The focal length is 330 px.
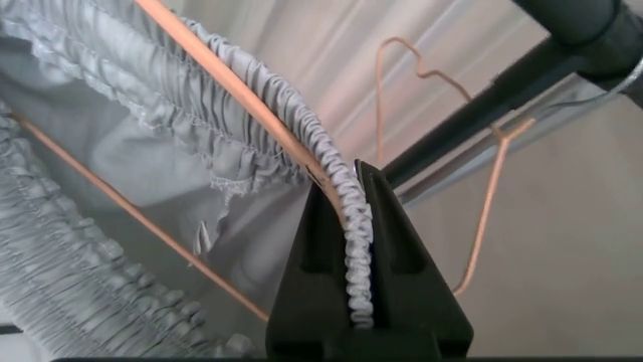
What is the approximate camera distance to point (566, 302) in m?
0.953

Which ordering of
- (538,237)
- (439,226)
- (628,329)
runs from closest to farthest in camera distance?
(628,329) < (538,237) < (439,226)

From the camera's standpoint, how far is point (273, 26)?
0.851 metres

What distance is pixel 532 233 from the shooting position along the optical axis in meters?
1.056

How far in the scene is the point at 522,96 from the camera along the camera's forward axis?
19.7cm

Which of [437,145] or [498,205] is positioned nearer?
[437,145]

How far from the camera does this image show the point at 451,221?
1.287 meters

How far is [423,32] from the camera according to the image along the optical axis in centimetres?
91.7

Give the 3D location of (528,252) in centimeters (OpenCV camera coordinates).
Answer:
(69.5, 23.7, 105.6)

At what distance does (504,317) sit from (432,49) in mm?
901

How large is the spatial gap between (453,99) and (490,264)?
23.74 inches

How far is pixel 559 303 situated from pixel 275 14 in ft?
3.811

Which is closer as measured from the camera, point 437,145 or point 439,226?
point 437,145

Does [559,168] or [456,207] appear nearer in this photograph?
[559,168]

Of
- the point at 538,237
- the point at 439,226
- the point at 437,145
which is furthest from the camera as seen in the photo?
the point at 439,226

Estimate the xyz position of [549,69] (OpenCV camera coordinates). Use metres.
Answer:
(0.132, -0.063, 0.182)

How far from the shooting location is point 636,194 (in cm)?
87.6

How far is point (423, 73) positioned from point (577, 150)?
53.6 centimetres

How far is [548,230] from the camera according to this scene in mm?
1025

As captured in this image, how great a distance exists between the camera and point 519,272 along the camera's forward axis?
106.4cm

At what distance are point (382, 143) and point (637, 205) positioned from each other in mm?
804

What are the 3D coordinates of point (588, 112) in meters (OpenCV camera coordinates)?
(0.844, -0.215, 0.997)

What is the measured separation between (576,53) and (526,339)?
45.09 inches
